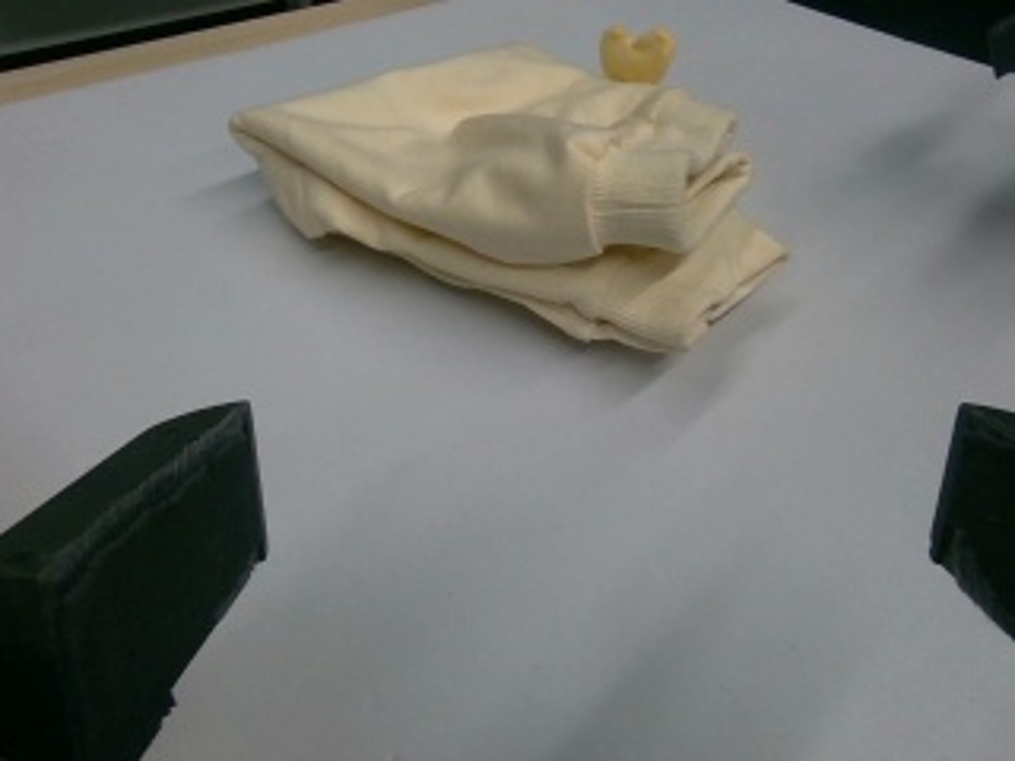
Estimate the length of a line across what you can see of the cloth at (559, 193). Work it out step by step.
True span: about 21.8 cm
Edge pixels: (252, 109), (781, 255)
Apparent span = sqrt((781 - 252)^2 + (255 - 109)^2) = 549 px
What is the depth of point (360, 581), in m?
0.186
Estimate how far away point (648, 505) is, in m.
0.210
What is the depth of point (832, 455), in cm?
23.0
